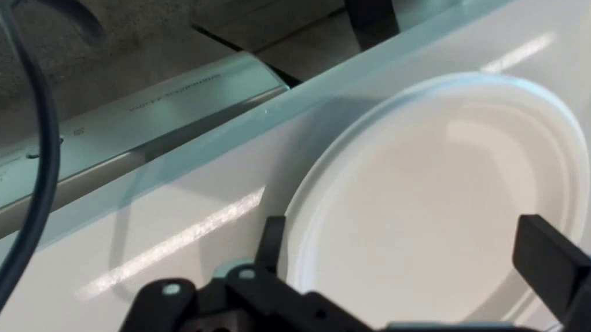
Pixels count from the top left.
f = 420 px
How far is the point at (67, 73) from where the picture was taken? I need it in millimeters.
950 mm

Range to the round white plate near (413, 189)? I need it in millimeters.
250 mm

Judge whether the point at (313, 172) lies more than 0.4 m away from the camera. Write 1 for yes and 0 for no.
0

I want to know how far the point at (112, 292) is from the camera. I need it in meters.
0.217 m

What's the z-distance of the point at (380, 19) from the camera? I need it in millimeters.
325 mm

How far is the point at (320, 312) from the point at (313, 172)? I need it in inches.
5.2 in

